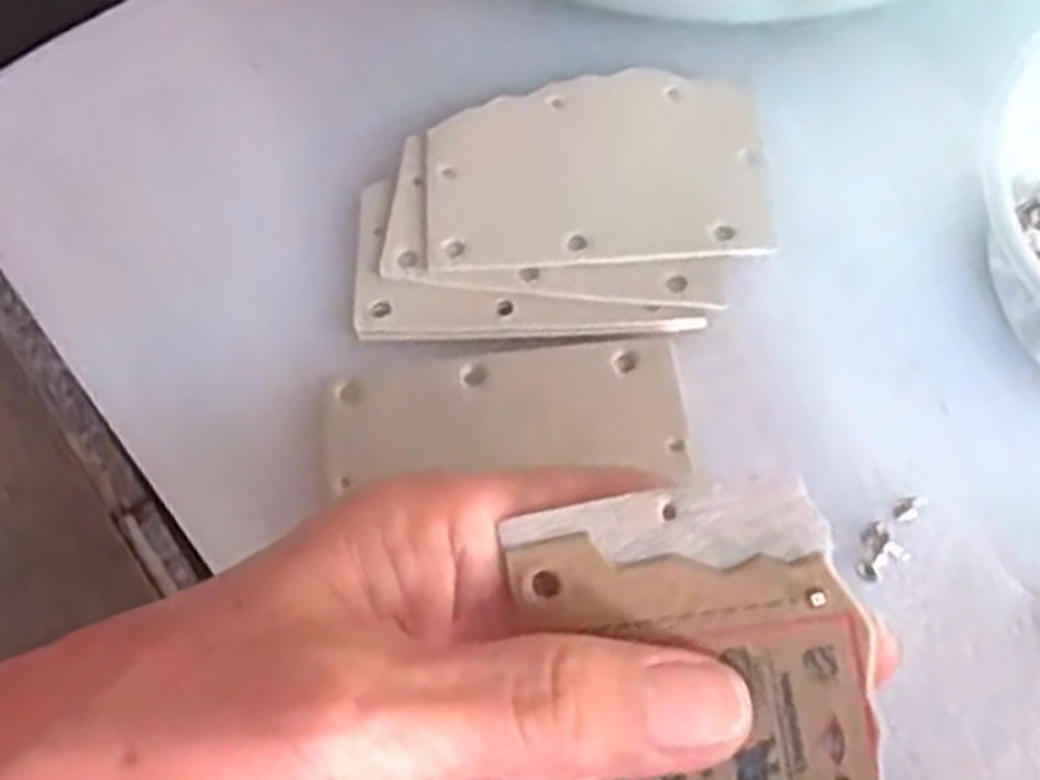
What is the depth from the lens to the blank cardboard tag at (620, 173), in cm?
30.0
